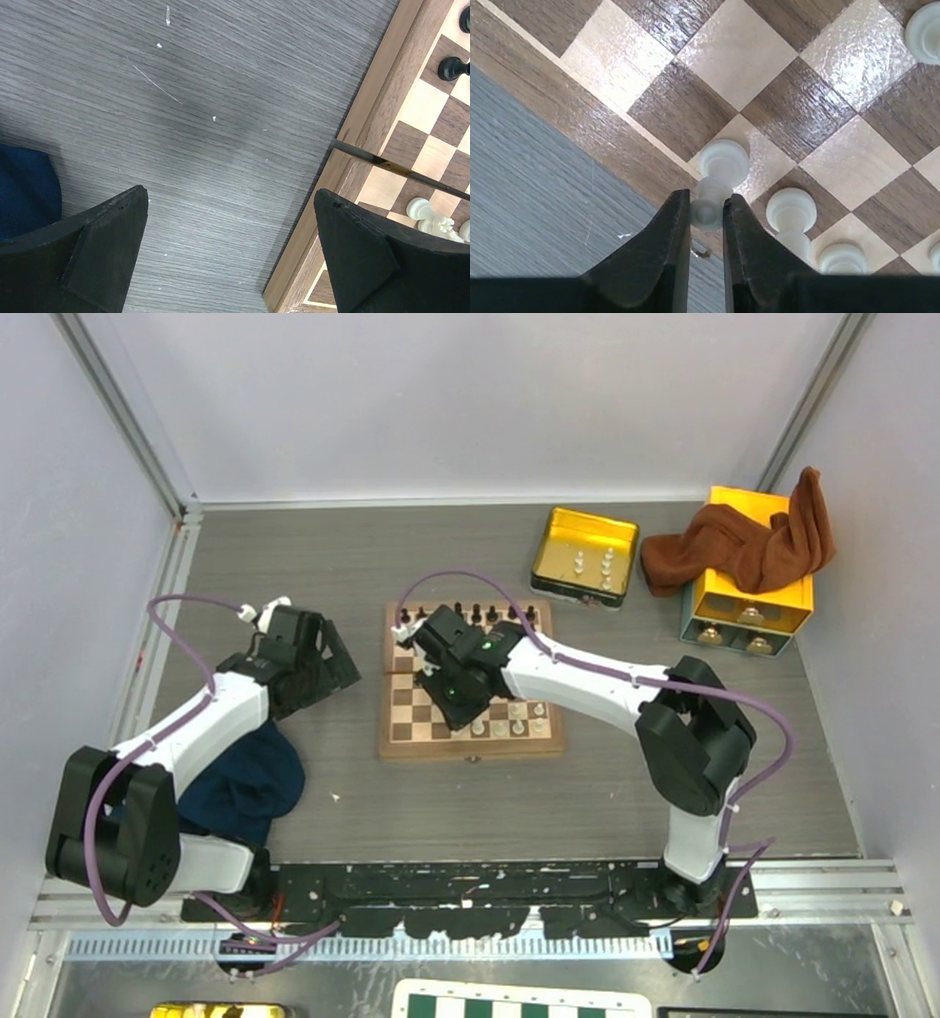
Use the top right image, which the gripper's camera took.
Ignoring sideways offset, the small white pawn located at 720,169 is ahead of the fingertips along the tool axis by 18 mm.
